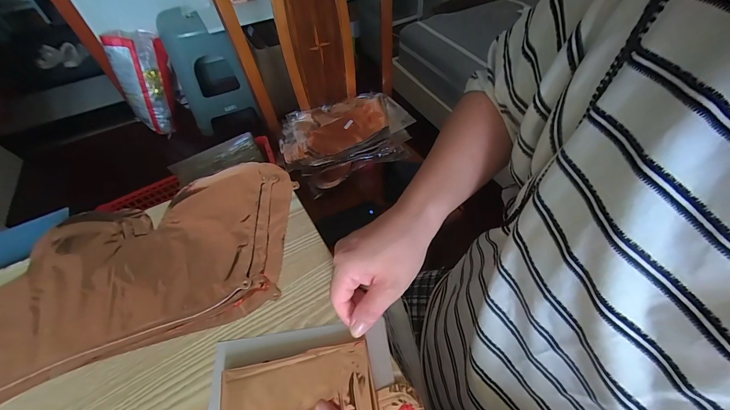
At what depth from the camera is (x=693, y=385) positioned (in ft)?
0.50

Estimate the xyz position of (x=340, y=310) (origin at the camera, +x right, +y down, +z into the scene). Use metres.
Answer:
(-0.022, 0.097, 0.282)

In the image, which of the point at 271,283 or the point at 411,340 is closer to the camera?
the point at 271,283

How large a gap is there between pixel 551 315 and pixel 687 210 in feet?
0.34

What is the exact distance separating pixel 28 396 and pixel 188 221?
20.9cm

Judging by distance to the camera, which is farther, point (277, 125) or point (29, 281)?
point (277, 125)

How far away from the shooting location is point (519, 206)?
269mm

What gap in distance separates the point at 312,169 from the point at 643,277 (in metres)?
0.68

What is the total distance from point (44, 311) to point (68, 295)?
0.99 inches

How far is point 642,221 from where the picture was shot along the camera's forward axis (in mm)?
160

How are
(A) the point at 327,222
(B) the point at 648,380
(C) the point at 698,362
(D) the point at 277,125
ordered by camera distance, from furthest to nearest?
(D) the point at 277,125 > (A) the point at 327,222 > (B) the point at 648,380 > (C) the point at 698,362

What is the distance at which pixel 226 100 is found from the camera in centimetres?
175.4

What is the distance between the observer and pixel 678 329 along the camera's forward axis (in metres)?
0.15

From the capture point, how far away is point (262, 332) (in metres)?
0.31

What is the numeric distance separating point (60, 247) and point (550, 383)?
555 millimetres

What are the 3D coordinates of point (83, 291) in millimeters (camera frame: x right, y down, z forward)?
(-319, 99, 349)

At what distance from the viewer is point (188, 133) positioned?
188.1 cm

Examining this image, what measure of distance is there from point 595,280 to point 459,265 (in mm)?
279

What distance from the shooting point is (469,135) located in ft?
1.03

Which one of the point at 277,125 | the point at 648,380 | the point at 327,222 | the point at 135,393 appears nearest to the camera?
the point at 648,380

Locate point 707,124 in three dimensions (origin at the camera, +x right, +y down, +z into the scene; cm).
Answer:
(15.6, -3.6, 13.9)

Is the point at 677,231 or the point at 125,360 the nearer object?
the point at 677,231

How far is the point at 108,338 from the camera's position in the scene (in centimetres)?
31.2
